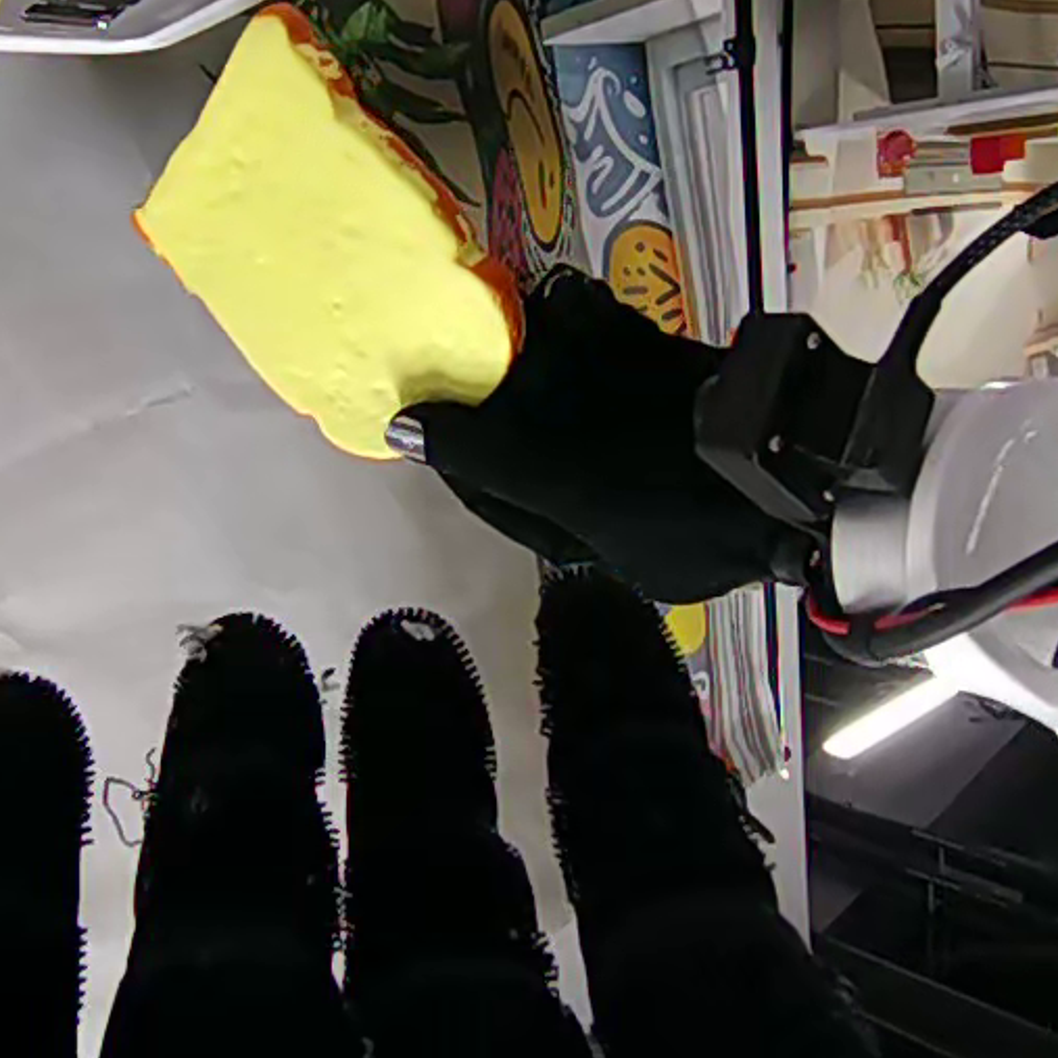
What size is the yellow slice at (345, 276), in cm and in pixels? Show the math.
True size ~ 12.0 cm
Edge pixels: (206, 105), (446, 400)
Apparent size = sqrt((446 - 206)**2 + (400 - 105)**2) = 380 px
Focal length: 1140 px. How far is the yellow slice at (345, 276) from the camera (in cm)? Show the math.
Distance from the camera = focal length * true size / apparent size = 1140 * 12.0 / 380 = 36.0 cm
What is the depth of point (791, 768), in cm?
153.0
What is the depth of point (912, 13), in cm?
283.8
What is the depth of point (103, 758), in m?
0.869
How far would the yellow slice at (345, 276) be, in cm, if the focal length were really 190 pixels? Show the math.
Distance from the camera = focal length * true size / apparent size = 190 * 12.0 / 380 = 6.0 cm
